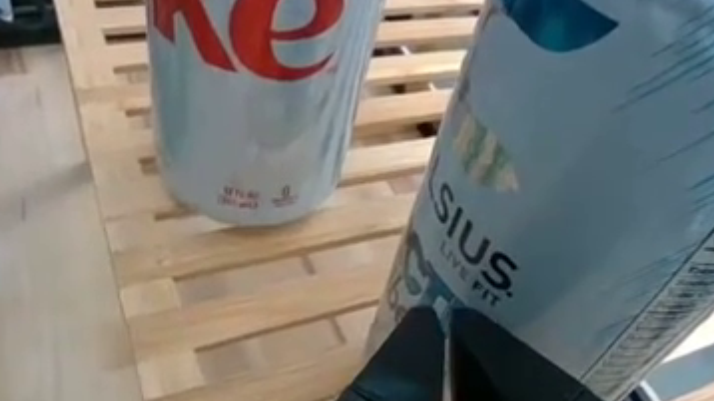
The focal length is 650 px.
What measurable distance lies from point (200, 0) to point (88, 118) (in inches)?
4.42

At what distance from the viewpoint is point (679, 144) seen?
0.076 meters

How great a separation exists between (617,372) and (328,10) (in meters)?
0.106

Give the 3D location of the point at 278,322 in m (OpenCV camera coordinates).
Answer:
(-0.024, 0.038, 0.202)

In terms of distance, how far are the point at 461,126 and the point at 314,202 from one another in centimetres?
12.6

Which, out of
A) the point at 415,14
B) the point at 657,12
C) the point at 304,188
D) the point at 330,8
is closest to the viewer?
the point at 657,12

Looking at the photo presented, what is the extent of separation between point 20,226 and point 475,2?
0.999 ft

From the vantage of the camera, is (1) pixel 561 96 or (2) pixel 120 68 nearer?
(1) pixel 561 96

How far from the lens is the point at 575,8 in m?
0.074

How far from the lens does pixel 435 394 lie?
74 mm

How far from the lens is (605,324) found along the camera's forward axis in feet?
0.324

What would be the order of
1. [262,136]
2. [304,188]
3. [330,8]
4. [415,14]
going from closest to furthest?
[330,8] → [262,136] → [304,188] → [415,14]

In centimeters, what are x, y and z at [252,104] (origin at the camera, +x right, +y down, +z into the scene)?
(-2.8, -2.6, 17.8)

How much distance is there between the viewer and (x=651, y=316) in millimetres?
97

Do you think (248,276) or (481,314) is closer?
(481,314)

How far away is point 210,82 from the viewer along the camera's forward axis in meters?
0.175

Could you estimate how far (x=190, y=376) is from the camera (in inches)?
7.32

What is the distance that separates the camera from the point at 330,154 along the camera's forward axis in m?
0.210

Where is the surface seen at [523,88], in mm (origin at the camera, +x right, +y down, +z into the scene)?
(22, -15, 84)

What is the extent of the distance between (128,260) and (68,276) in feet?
0.689

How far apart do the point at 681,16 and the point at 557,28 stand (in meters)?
0.015

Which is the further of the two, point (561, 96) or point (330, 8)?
point (330, 8)

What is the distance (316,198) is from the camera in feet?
0.725
